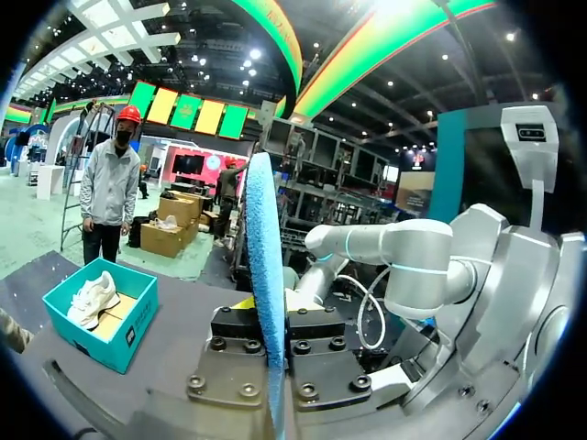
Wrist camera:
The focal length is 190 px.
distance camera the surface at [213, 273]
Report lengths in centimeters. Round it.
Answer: Around 249cm.
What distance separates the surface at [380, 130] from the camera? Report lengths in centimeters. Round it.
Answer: Around 632cm.
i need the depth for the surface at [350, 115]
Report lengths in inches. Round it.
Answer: Around 244in.
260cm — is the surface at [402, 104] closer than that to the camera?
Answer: No.
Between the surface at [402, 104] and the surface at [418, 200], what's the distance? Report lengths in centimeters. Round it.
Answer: Around 341cm.
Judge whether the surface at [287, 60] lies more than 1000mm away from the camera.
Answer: Yes.
